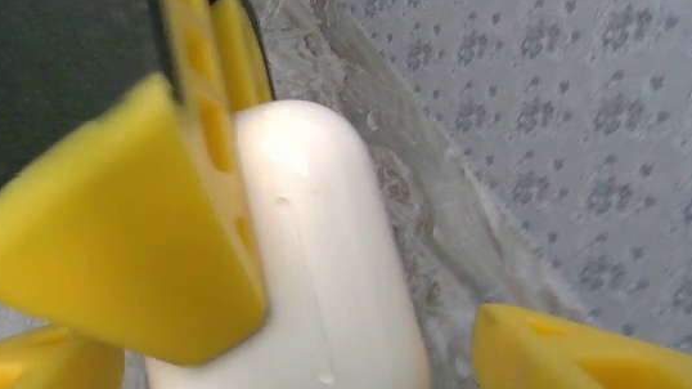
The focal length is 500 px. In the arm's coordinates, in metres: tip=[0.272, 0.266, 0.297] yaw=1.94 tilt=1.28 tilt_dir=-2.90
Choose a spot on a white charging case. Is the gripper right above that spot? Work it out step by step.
White charging case: at (333, 374)
Spot straight below the gripper: (297, 332)
Gap right in the image: about -0.002 m
Gap up in the image: about -0.013 m
Image right, in the arm's axes = (cos(yaw), sin(yaw)) = (cos(1.94), sin(1.94)) = (-0.361, 0.933)
Image up, in the arm's axes = (-sin(yaw), cos(yaw)) = (-0.933, -0.361)
Move = gap right * image right + gap up * image up = -0.002 * (-0.361, 0.933) + (-0.013) * (-0.933, -0.361) = (0.013, 0.003) m
Target = tip + move = (0.272, 0.266) + (0.013, 0.003) = (0.285, 0.269) m
Length of the move = sqrt(0.013^2 + 0.003^2) = 0.013 m
Lined up (within 0.02 m)? 0.013 < 0.02, so yes
